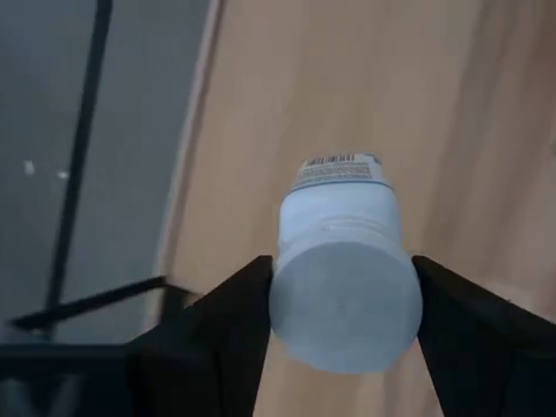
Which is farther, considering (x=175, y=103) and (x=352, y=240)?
(x=175, y=103)

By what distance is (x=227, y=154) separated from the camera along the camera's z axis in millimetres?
307

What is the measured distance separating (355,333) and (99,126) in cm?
151.7

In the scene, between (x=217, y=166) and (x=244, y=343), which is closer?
(x=244, y=343)

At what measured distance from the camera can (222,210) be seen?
309mm

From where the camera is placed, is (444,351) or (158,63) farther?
(158,63)

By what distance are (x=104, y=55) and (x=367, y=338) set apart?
1.570m

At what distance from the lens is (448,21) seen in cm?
25.1

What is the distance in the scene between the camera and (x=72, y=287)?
146.6 centimetres

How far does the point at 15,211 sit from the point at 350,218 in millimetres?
1779

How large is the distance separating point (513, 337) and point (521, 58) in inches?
11.66

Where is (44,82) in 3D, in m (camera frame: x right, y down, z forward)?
(-0.876, -0.474, 1.492)

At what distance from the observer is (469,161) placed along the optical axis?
28.7 centimetres

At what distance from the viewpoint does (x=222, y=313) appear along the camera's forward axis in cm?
7.1

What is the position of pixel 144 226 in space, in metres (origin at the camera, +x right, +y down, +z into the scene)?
(-0.463, 0.063, 1.352)

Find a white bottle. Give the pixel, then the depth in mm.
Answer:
(343, 272), 87 mm

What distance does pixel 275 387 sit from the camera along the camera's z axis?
348mm

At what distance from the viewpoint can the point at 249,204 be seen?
30.2 cm
